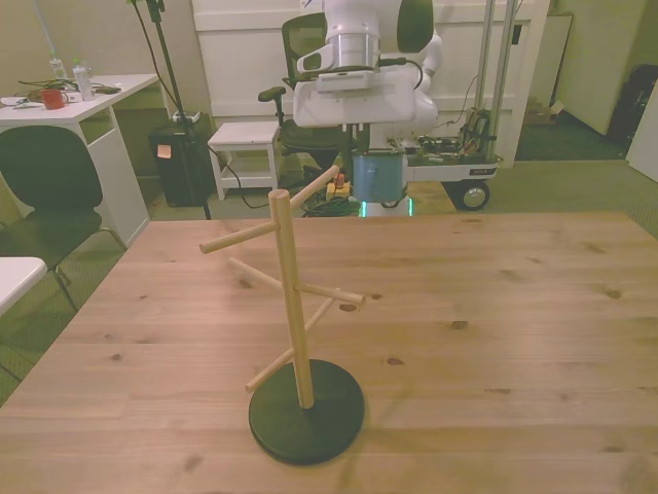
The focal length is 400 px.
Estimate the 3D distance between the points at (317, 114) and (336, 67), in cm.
7.7
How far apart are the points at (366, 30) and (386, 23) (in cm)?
8.2
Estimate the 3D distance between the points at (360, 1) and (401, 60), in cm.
10.2
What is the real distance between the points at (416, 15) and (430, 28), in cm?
3.4
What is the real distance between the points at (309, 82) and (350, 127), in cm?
9.5
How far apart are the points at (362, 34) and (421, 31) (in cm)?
12.1
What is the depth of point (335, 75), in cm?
63.5
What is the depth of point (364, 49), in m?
0.604
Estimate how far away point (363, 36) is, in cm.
60.0
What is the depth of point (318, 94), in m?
0.651
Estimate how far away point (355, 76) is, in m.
0.618
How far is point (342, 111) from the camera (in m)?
0.642
